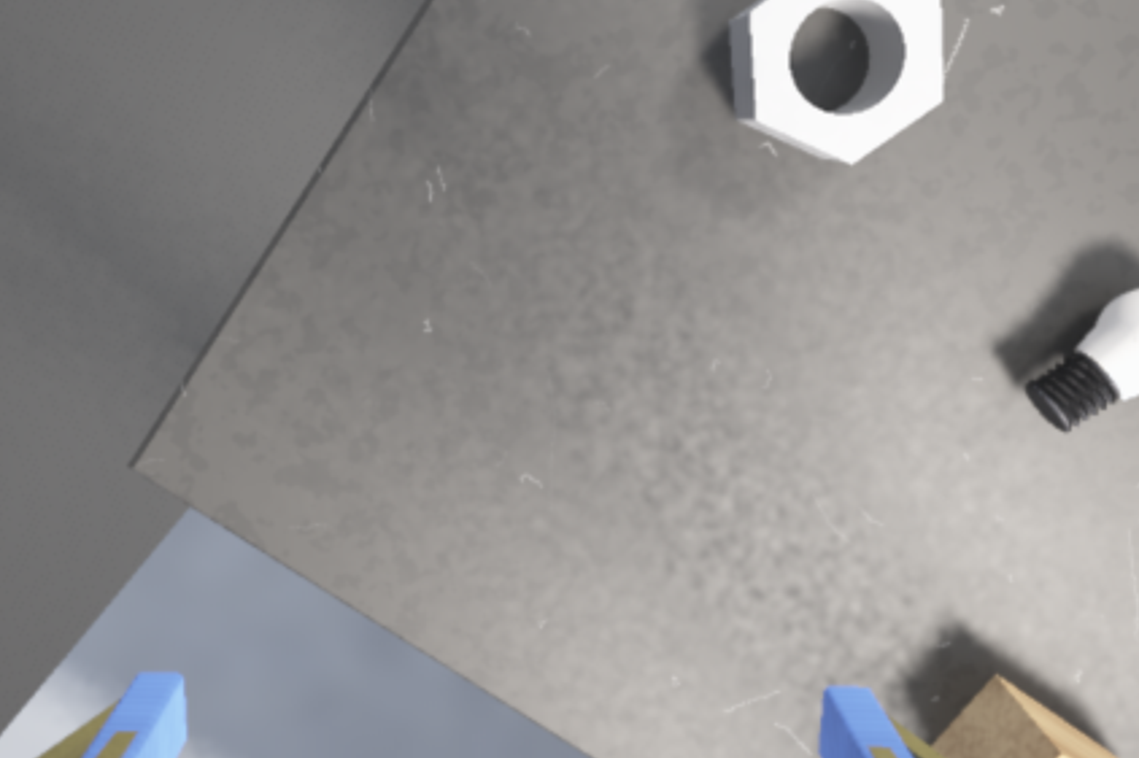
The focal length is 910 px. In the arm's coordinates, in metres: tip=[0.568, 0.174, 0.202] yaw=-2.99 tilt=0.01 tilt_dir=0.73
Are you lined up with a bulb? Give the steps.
Bulb: pixel (1126, 357)
Where the gripper would land: (510, 419)
Gap right in the image ≈ 0.136 m
Gap up in the image ≈ 0.024 m
Image right, in the arm's axes = (cos(yaw), sin(yaw)) = (cos(-2.99), sin(-2.99)) = (-0.989, -0.151)
Image up, in the arm's axes = (-sin(yaw), cos(yaw)) = (0.151, -0.989)
Move = gap right * image right + gap up * image up = 0.136 * (-0.989, -0.151) + 0.024 * (0.151, -0.989) = (-0.131, -0.044) m
Goal = tip + move = (0.568, 0.174) + (-0.131, -0.044) = (0.437, 0.130) m
Distance to move = sqrt((-0.131)^2 + (-0.044)^2) = 0.138 m
Lined up (within 0.02 m)? 0.138 >= 0.02, so no
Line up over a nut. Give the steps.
Nut: pixel (892, 41)
Where the gripper would land: (510, 419)
Gap right in the image ≈ 0.081 m
Gap up in the image ≈ 0.092 m
Image right, in the arm's axes = (cos(yaw), sin(yaw)) = (cos(-2.99), sin(-2.99)) = (-0.989, -0.151)
Image up, in the arm's axes = (-sin(yaw), cos(yaw)) = (0.151, -0.989)
Move = gap right * image right + gap up * image up = 0.081 * (-0.989, -0.151) + 0.092 * (0.151, -0.989) = (-0.066, -0.103) m
Goal = tip + move = (0.568, 0.174) + (-0.066, -0.103) = (0.502, 0.071) m
Distance to move = sqrt((-0.066)^2 + (-0.103)^2) = 0.122 m
Already lined up (within 0.02 m)? 0.122 >= 0.02, so no
